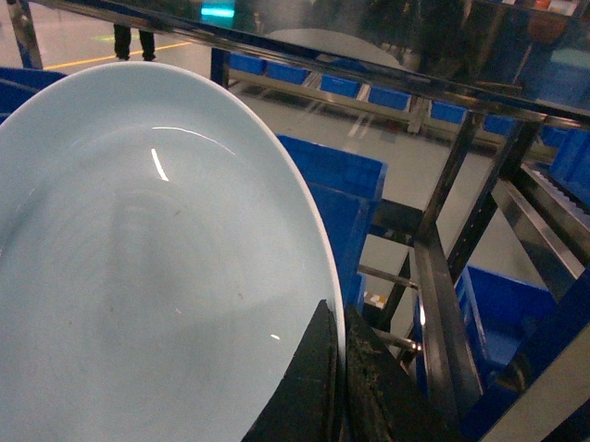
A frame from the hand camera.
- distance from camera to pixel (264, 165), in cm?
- The depth is 11.3 centimeters.
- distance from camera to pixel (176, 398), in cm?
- The depth is 12.0 centimeters.
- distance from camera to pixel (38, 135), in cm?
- The depth is 13.8 centimeters.
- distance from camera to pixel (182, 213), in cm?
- The depth is 13.0 centimeters.
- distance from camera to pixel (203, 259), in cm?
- The depth is 12.5 centimeters.
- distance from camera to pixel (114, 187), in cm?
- The depth is 14.1 centimeters.
